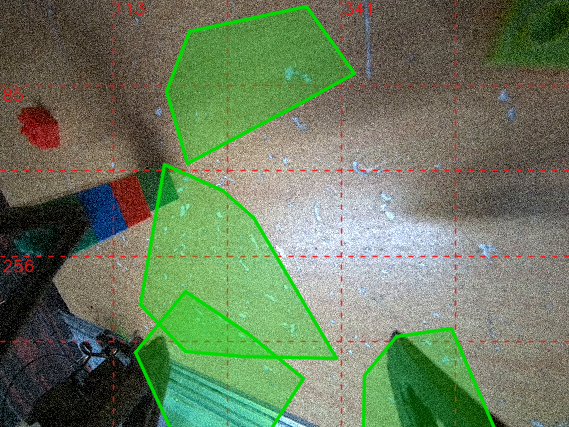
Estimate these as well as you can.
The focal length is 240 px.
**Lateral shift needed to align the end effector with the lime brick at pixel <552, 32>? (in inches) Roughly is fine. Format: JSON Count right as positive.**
{"right_in": 3}

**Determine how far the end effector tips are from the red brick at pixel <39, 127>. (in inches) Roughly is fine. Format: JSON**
{"estimate_in": 13}

